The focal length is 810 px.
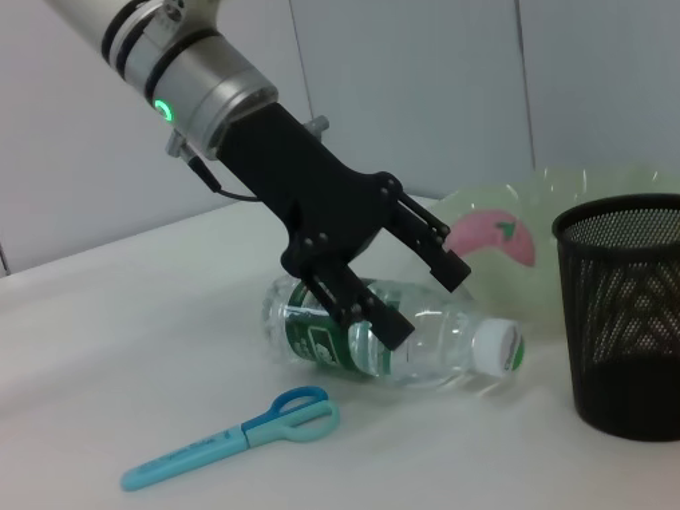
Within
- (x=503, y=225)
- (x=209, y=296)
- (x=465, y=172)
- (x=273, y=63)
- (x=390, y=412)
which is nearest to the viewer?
(x=390, y=412)

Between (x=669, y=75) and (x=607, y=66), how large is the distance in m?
0.057

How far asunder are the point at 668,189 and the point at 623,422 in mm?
256

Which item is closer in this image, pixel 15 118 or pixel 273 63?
pixel 15 118

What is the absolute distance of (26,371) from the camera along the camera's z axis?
0.636 meters

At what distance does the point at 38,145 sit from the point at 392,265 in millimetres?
431

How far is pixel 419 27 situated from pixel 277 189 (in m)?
0.445

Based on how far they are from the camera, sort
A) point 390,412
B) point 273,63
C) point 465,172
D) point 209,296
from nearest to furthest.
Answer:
point 390,412
point 209,296
point 465,172
point 273,63

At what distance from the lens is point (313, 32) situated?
97.9 cm

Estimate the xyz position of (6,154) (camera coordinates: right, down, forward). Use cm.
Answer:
(-35.1, -10.6, 87.9)

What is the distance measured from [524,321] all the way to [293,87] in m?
0.575

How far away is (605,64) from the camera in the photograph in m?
0.631

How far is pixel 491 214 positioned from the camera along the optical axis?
597mm

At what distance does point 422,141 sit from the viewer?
869 mm

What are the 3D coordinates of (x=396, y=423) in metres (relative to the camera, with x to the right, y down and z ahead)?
(0.032, 0.096, 0.461)

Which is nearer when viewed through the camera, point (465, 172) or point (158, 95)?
point (158, 95)

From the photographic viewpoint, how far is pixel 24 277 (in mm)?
874

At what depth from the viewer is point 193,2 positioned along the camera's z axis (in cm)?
41.0

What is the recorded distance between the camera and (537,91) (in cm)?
70.1

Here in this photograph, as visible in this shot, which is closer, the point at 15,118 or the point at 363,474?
the point at 363,474

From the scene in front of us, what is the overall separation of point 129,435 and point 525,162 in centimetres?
42.9

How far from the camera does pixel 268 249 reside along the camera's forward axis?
2.679 feet

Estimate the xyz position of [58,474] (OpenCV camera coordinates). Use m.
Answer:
(-0.161, 0.126, 0.482)
